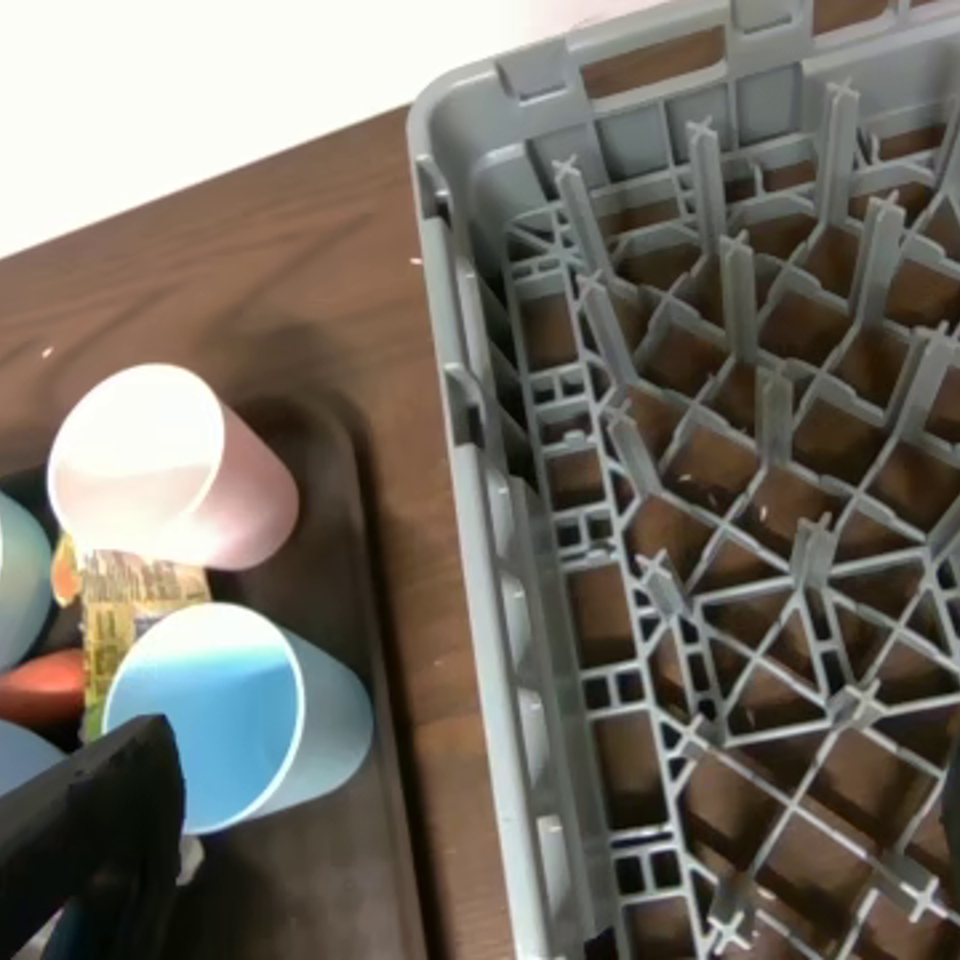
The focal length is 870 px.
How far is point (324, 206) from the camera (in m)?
0.468
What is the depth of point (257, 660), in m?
0.340
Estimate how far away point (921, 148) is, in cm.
38.9
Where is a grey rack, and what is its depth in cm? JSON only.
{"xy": [937, 284], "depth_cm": 36.8}
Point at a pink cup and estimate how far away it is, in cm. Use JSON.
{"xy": [172, 484], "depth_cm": 38.1}
